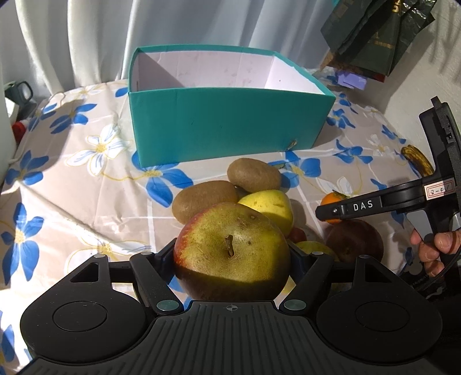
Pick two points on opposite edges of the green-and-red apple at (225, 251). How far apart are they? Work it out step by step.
Physical size: about 6.3 cm
Edge pixels: (173, 253), (289, 250)
Size in the image = sqrt((289 - 173)^2 + (253 - 250)^2) = 116 px
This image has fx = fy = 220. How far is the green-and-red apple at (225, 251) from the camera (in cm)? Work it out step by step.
Depth = focal length * physical size / size in the image = 220 * 6.3 / 116 = 11.9 cm
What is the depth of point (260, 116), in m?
0.264
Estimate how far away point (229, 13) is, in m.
0.415
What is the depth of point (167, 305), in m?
0.060
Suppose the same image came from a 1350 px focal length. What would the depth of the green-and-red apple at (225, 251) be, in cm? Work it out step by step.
Depth = focal length * physical size / size in the image = 1350 * 6.3 / 116 = 73.3 cm
